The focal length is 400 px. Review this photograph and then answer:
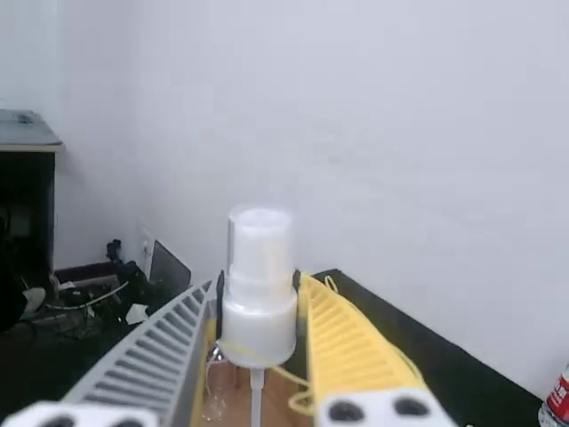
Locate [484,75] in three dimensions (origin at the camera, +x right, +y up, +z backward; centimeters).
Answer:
(30.8, 19.4, -59.5)

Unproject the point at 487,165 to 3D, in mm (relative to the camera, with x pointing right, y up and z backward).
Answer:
(319, 65, -607)

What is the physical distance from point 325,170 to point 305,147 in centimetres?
7.8

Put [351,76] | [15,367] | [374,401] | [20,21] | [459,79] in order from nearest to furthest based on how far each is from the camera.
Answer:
1. [374,401]
2. [15,367]
3. [459,79]
4. [351,76]
5. [20,21]

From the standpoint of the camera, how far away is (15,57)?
1.499m

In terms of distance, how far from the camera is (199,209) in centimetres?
129.7

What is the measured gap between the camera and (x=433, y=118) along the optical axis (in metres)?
0.662

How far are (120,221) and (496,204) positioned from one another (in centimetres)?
157.2

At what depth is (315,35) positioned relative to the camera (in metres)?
0.830

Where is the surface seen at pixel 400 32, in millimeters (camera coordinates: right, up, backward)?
(214, 297, -688)

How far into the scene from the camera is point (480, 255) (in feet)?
2.079

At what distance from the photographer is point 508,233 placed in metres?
0.598

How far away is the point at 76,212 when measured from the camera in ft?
5.647

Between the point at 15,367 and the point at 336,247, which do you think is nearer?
the point at 15,367

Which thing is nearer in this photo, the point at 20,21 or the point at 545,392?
the point at 545,392

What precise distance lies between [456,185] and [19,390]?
2.166ft

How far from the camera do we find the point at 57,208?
5.521 feet

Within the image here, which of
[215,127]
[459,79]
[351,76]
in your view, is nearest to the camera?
[459,79]

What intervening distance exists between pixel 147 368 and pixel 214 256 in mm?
1203

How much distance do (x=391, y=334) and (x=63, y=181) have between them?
147.8 centimetres

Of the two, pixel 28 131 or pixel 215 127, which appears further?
pixel 28 131

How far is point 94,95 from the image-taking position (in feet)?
5.231

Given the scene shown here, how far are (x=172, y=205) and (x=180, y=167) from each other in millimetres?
165
